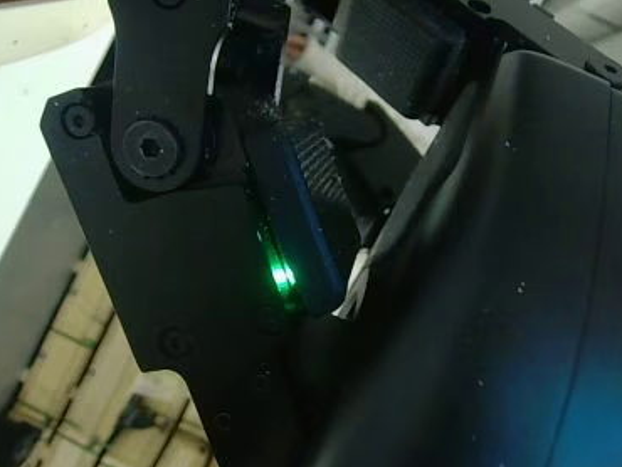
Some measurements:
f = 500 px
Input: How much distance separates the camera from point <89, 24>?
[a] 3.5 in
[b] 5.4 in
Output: [b]
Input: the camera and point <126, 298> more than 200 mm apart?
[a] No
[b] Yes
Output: [a]
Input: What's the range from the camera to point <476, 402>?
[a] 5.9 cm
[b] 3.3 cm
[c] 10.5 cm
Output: [a]
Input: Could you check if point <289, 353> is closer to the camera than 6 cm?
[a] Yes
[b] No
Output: [b]
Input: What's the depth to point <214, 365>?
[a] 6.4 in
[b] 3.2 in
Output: [b]
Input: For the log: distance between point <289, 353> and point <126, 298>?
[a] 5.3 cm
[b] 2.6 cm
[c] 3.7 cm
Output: [b]
